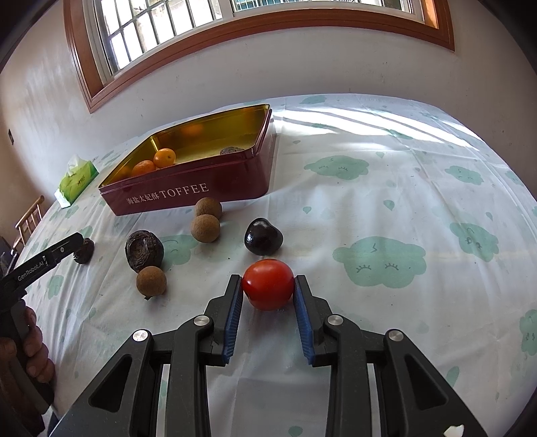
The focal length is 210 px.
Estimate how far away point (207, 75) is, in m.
0.53
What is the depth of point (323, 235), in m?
0.15
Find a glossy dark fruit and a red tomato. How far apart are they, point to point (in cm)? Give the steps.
Glossy dark fruit: pixel (263, 238), depth ≈ 14.2 cm
Red tomato: pixel (269, 279), depth ≈ 10.9 cm
Gap in the image plane ≈ 2.1 cm
Depth gap = 14.2 - 10.9 = 3.3 cm
Distance = √(gap in the image plane² + depth gap²) = √(2.1² + 3.3²) = 3.9 cm
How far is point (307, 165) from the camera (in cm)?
22.3
